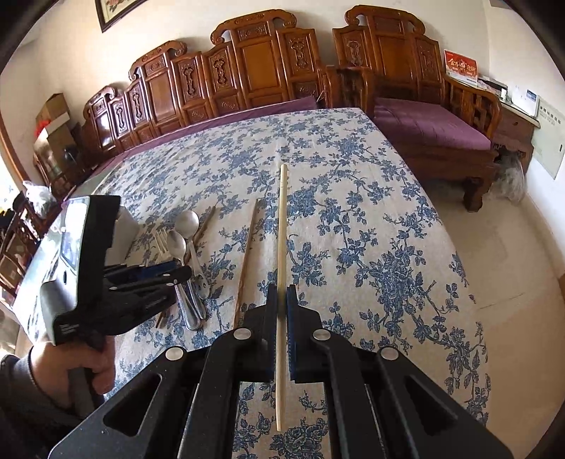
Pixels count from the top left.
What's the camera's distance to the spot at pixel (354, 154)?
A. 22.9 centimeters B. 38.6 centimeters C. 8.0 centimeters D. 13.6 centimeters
B
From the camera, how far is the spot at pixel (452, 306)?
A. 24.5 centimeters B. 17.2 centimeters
B
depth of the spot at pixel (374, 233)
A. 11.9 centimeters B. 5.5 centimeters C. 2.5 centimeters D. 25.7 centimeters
D
